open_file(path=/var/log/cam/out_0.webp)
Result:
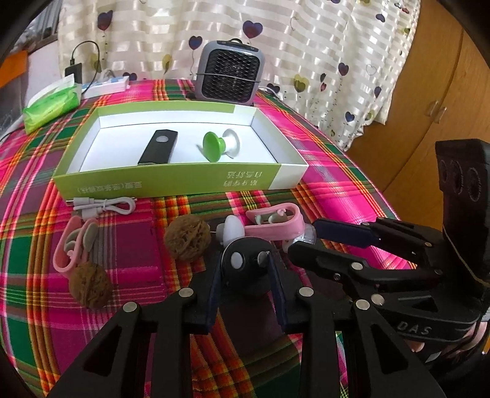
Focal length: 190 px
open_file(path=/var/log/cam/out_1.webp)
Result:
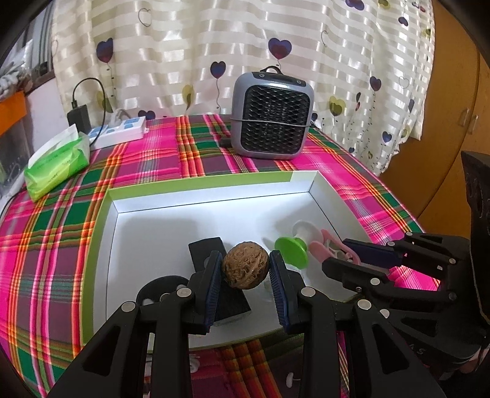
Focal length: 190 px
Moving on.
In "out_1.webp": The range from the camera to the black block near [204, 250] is 14 centimeters.
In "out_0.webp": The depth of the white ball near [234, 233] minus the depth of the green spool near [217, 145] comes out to -6 centimeters.
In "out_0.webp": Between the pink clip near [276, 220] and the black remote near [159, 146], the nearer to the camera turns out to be the pink clip.
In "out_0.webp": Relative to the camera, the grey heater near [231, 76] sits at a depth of 27 centimeters.
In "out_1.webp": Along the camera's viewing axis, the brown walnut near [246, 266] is 10 centimeters out.
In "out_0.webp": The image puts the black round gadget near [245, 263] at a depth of 11 centimeters.
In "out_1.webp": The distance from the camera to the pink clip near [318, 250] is 14 centimeters.
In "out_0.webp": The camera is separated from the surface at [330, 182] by 25 centimeters.
